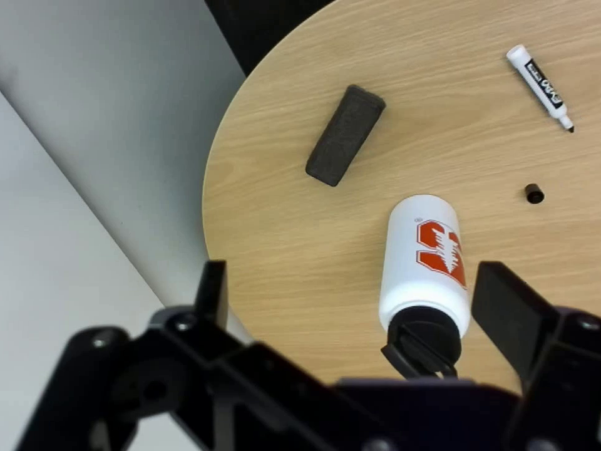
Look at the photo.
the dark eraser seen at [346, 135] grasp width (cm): 5.1
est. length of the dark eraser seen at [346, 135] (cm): 12.7
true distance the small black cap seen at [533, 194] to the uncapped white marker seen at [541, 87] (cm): 12.8
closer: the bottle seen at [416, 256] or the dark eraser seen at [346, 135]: bottle
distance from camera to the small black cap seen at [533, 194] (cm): 55.5
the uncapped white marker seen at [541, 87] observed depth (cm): 49.8
